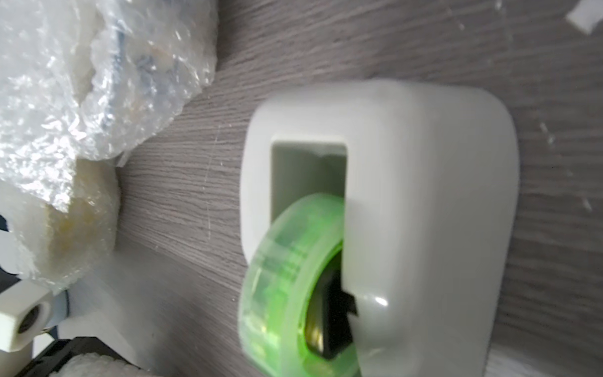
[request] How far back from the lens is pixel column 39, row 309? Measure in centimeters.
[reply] approximately 22.1cm
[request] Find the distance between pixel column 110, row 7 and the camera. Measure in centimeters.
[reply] approximately 12.3cm
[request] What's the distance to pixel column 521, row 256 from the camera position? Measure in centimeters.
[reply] approximately 8.6cm
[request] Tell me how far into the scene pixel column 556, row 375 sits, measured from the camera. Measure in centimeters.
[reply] approximately 8.1cm
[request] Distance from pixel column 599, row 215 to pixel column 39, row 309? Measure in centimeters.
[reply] approximately 28.8cm
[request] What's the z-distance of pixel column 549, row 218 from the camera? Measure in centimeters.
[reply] approximately 8.1cm
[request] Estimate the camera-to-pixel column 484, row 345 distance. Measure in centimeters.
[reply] approximately 8.9cm
